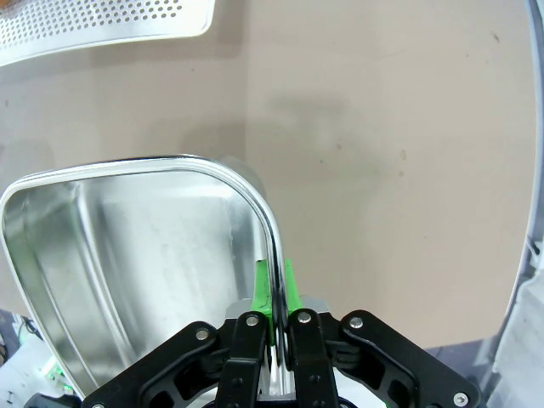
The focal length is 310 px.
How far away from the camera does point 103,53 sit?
0.328 meters

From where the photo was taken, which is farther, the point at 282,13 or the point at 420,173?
the point at 420,173

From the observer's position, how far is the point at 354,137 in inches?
13.36

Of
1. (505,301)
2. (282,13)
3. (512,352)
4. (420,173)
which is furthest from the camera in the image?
(512,352)

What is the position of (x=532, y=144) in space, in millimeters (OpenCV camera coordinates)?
(370, -93, 319)

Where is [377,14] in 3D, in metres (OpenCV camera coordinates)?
(0.125, -0.234, 0.300)

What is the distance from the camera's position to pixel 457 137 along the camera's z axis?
32.9cm

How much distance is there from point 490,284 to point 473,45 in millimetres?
340

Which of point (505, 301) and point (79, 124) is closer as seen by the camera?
point (79, 124)

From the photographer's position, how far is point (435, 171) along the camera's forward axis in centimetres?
34.2

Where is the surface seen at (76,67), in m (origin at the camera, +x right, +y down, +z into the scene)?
(-0.273, -0.198, 0.334)

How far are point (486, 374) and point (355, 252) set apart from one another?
1.485 metres

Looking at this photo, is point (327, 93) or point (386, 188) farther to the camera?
point (386, 188)

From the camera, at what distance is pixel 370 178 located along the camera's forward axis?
0.350 m

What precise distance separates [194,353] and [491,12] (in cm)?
49.4

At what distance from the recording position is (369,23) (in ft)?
0.998

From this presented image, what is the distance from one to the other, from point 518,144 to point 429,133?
15.1cm

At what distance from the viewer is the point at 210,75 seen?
1.087 ft

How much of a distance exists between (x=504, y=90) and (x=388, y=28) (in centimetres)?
18.2

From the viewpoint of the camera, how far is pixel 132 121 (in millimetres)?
349

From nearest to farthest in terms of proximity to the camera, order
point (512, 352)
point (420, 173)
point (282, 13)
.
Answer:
point (282, 13), point (420, 173), point (512, 352)

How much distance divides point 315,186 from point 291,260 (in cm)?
9.7

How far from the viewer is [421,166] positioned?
0.342m
